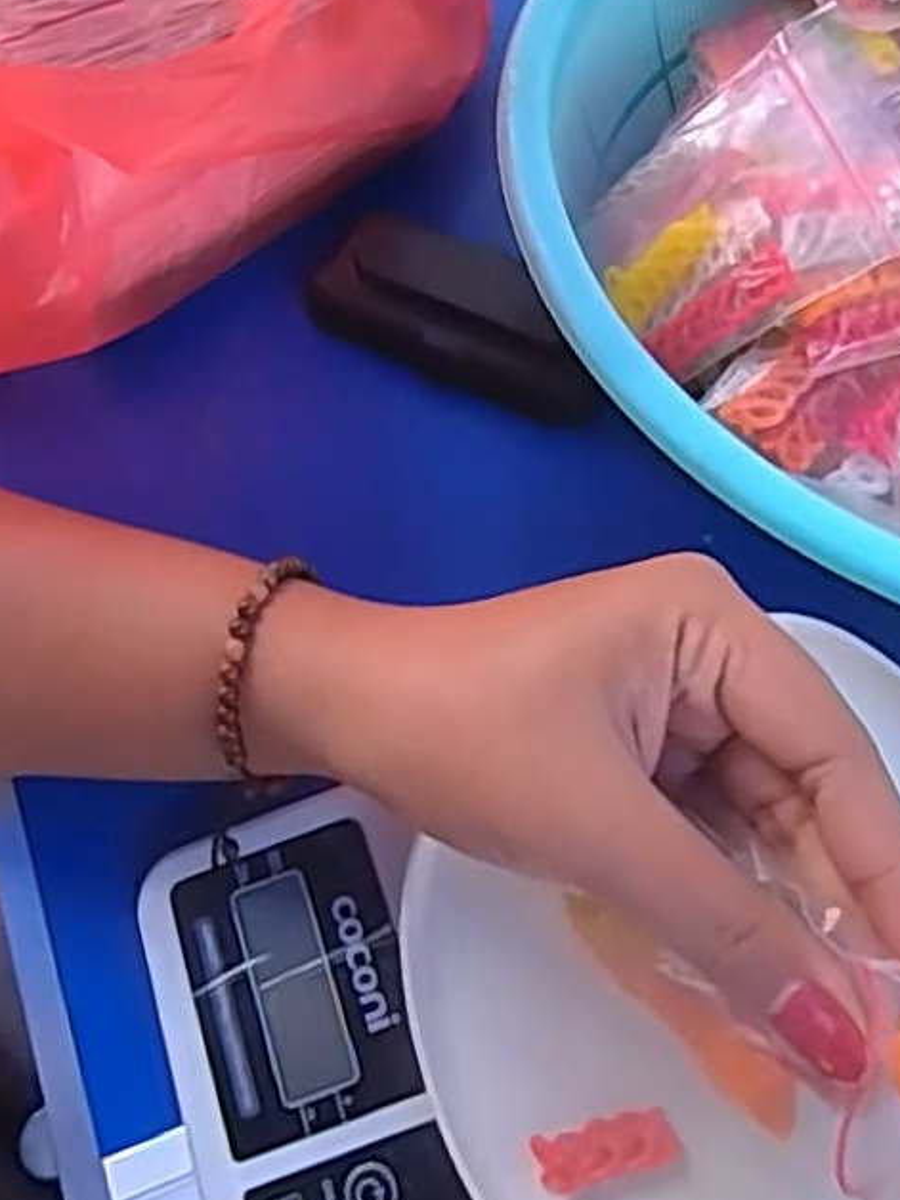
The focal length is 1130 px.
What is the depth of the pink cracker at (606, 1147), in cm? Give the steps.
Edge pixels: (535, 1172), (676, 1130)
True size ≈ 3.3 cm
Apparent size = √((676 − 535)² + (1172 − 1130)²) = 147 px
Distance from the camera = focal length × true size / apparent size = 1130 × 3.3 / 147 = 25.4 cm
